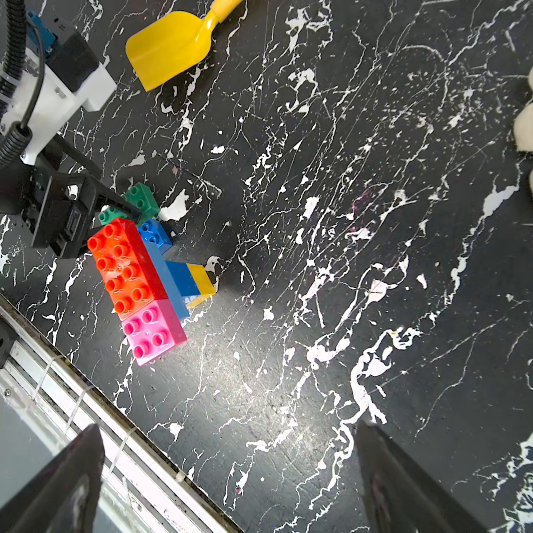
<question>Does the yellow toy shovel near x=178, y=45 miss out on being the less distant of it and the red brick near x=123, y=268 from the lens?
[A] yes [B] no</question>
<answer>[A] yes</answer>
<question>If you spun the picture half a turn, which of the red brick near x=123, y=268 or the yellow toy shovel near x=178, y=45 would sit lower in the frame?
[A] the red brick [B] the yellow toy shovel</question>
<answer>[B] the yellow toy shovel</answer>
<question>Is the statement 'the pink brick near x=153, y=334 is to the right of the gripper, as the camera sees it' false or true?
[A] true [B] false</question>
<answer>[B] false</answer>
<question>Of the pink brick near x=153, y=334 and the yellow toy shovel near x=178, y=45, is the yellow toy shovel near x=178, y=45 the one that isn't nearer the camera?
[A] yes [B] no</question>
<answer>[A] yes</answer>
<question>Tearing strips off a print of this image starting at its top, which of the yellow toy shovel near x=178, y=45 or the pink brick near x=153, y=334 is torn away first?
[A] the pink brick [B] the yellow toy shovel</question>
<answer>[B] the yellow toy shovel</answer>
